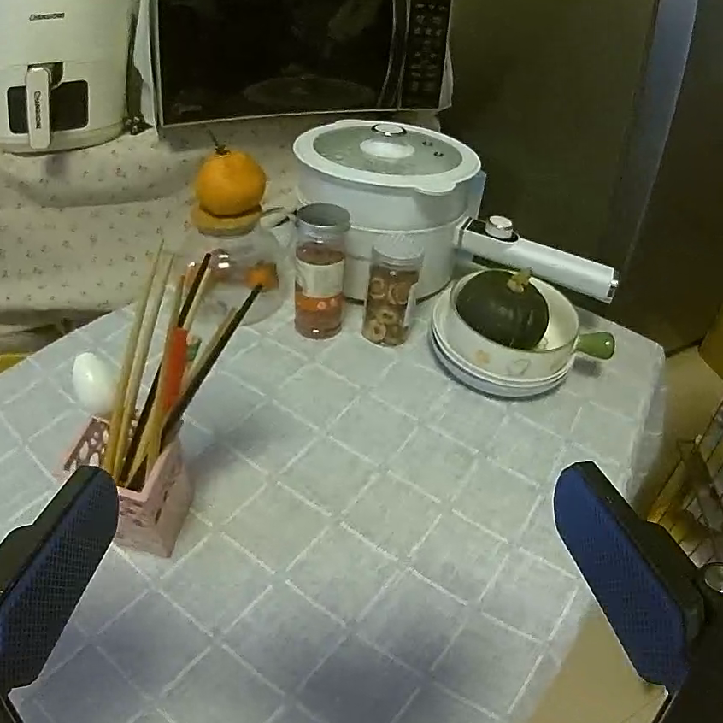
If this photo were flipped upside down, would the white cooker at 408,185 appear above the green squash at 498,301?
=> no
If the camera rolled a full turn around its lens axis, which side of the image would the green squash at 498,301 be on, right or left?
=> right
